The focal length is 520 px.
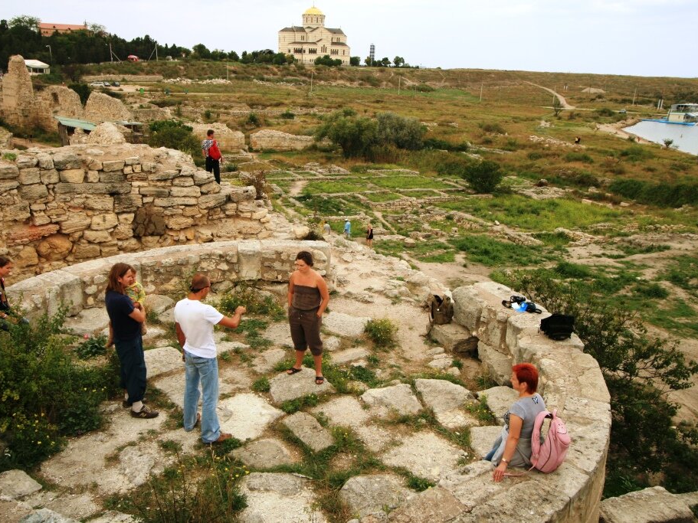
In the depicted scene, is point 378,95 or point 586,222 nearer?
point 586,222

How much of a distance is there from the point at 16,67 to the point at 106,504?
3264cm

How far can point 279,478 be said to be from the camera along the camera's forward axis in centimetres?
411

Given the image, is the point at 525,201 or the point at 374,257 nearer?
the point at 374,257

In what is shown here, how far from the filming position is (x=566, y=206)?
2395cm

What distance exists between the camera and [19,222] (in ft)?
28.1

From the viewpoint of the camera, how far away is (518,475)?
3.77 metres

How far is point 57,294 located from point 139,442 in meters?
2.87

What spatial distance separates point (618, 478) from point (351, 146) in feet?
91.3

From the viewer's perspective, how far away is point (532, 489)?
3.62 m

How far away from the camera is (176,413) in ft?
16.2

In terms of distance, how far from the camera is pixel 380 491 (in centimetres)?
407

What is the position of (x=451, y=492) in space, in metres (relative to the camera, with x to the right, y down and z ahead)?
(0.70, 1.58, 3.59)

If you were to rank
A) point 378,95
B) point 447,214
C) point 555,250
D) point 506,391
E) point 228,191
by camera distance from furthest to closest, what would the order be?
point 378,95
point 447,214
point 555,250
point 228,191
point 506,391

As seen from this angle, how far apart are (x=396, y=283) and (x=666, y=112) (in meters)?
84.7

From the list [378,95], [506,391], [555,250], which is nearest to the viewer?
[506,391]

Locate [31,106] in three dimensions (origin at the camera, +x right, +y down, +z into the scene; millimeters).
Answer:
(-18096, -8874, 29431)

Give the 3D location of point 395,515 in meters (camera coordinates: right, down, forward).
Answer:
(0.30, 1.64, 3.38)

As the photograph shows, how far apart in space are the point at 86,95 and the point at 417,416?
140ft

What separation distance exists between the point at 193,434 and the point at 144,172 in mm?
6025

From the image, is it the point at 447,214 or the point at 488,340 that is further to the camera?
the point at 447,214

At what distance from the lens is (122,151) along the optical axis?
378 inches

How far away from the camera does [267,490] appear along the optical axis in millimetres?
3974
